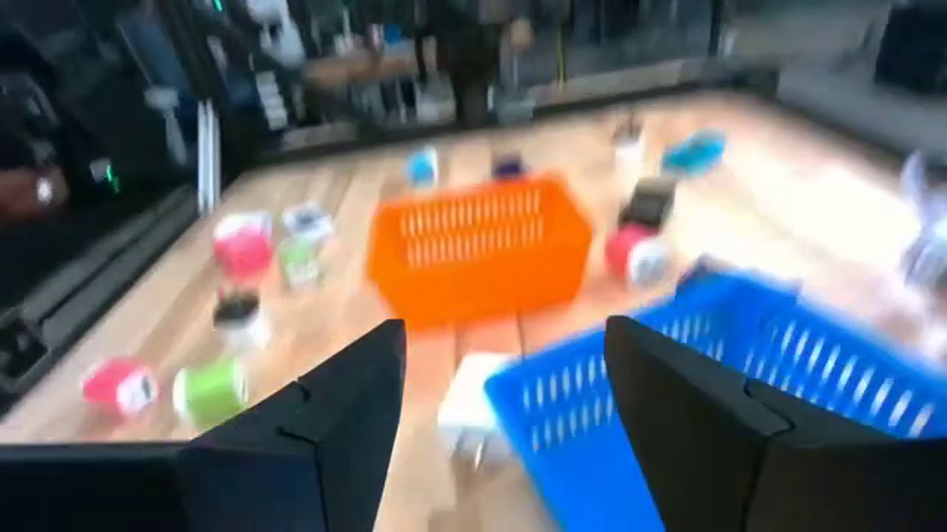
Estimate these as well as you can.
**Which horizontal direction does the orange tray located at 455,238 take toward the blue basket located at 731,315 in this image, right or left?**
right

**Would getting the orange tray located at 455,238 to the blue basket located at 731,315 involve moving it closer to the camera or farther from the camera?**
closer

